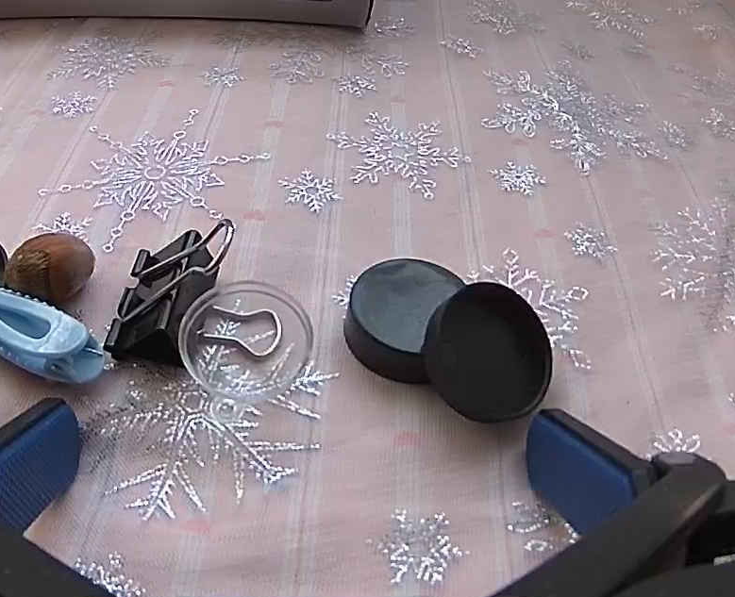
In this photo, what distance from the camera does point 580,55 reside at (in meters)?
0.301

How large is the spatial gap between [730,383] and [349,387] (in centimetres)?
10.6

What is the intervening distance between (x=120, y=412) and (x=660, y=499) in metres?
0.119

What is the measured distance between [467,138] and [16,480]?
192 mm

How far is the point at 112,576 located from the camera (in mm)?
127

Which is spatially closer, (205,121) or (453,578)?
(453,578)

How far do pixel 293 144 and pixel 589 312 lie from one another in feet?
0.364

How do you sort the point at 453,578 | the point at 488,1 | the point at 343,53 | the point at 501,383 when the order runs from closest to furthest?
the point at 453,578 < the point at 501,383 < the point at 343,53 < the point at 488,1

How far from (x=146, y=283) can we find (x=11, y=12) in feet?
0.642

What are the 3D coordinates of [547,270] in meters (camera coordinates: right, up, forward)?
(0.053, 0.008, 0.203)

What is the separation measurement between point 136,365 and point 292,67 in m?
0.152

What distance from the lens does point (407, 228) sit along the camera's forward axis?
20.9 centimetres

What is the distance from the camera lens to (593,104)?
27.1 cm

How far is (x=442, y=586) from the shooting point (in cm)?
13.5

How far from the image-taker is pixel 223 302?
18.1cm

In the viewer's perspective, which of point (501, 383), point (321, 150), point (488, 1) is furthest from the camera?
point (488, 1)

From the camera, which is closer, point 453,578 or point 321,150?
point 453,578

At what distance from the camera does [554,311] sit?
7.51 inches

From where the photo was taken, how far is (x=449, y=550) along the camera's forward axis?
14.1 cm

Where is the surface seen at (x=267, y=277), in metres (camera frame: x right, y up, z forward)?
(-0.027, 0.006, 0.190)

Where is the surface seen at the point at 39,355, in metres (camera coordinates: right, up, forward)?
(-0.075, -0.014, 0.150)

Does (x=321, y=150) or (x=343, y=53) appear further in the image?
(x=343, y=53)

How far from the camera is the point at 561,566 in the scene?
0.068 metres
